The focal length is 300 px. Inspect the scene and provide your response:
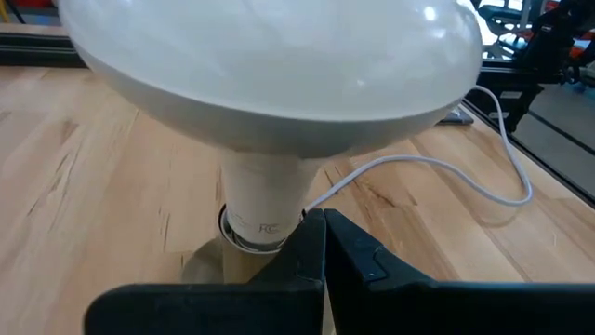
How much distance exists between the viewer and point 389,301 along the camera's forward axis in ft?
0.16

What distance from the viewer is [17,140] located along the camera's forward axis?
0.28 metres

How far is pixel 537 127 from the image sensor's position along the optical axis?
2.16 meters

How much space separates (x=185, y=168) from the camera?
0.893 ft

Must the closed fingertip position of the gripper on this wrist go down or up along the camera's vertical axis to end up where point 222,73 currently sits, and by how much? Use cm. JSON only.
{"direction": "up", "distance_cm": 3.7}

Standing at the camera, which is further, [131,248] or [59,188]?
[59,188]

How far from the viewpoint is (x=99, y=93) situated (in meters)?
0.36

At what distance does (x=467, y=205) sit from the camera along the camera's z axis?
0.28 meters

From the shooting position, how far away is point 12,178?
0.24 m

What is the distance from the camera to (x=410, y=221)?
0.25 m

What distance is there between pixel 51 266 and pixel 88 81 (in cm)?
28.3

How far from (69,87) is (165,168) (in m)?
0.21

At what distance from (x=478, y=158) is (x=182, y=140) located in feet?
1.07

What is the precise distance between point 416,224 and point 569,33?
21.44 inches

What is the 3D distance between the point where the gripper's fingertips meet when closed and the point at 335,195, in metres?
0.16

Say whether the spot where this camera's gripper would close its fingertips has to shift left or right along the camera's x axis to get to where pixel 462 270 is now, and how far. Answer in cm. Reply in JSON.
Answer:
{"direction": "right", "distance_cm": 10.8}

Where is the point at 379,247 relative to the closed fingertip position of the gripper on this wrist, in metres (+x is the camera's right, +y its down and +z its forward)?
(0.010, 0.000, -0.035)

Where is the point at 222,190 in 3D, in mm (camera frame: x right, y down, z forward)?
(-66, 17, 256)

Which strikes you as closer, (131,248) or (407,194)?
(131,248)

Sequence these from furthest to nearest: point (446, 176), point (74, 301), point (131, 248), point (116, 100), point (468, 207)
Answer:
1. point (116, 100)
2. point (446, 176)
3. point (468, 207)
4. point (131, 248)
5. point (74, 301)

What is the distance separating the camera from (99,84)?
37.7 centimetres

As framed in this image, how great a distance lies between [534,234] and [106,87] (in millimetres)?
484

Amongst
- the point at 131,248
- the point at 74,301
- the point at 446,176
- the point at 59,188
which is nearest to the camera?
the point at 74,301

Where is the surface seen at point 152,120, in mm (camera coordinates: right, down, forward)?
(-161, -55, 328)

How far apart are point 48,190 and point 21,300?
9.6cm

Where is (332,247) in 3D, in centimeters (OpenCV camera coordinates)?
(0.9, 2.1, 8.2)
